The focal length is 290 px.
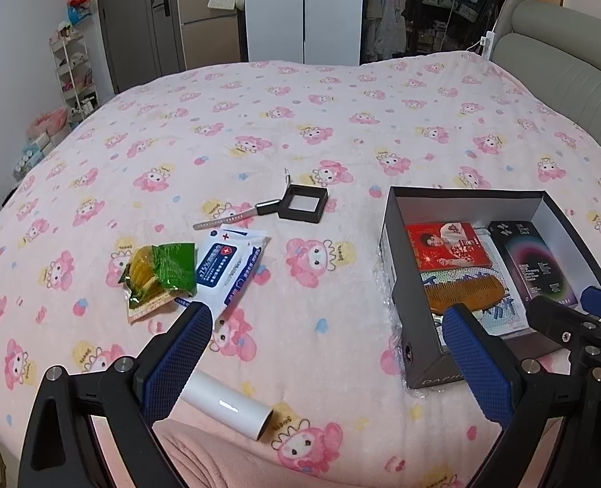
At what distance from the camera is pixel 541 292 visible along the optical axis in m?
0.296

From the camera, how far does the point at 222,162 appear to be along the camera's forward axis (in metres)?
0.559

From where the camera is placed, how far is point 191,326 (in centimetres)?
9.2

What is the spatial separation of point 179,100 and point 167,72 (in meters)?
1.808

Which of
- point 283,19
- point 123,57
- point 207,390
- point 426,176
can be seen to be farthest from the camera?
point 123,57

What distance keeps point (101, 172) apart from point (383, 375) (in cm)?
72.7

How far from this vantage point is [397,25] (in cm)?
144.2

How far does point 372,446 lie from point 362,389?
70 millimetres

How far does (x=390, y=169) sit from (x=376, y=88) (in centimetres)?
51.6

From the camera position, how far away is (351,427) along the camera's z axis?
26.3 cm

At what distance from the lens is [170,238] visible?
0.436m

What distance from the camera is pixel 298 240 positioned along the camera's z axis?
431mm

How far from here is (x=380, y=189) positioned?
1.672ft

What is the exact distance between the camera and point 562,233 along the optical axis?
0.313m

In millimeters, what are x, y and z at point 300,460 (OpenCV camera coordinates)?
(-5, 239, 249)

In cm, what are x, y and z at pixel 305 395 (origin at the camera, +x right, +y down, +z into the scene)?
(0.2, 16.9, 28.9)

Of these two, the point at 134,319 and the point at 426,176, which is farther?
the point at 426,176

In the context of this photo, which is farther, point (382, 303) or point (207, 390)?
point (382, 303)

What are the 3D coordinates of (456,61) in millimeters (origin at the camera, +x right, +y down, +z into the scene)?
(653, -771, 900)

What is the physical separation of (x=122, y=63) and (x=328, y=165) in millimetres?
2744

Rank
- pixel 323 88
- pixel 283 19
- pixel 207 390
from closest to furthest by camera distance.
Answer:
pixel 207 390 < pixel 323 88 < pixel 283 19

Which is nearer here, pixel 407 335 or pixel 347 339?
pixel 407 335

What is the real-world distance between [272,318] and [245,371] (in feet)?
0.249
